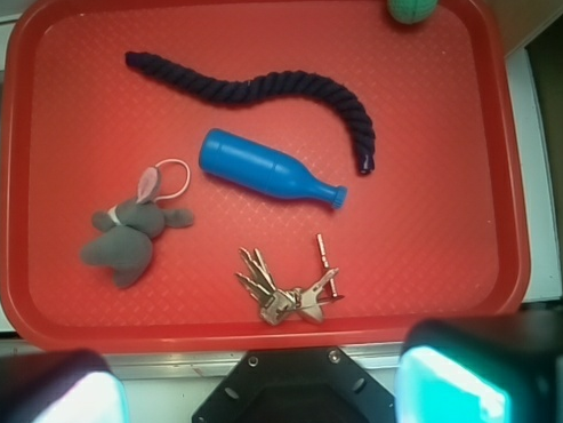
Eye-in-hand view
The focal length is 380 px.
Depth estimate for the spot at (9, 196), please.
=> ~27.7 centimetres
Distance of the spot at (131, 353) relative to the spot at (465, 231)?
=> ~27.9 centimetres
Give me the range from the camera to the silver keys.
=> ~27.6 centimetres
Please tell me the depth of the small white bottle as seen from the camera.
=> I can't see the small white bottle here.
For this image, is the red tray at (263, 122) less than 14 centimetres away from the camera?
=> No
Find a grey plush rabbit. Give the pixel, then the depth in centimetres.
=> (127, 241), 26.7 centimetres
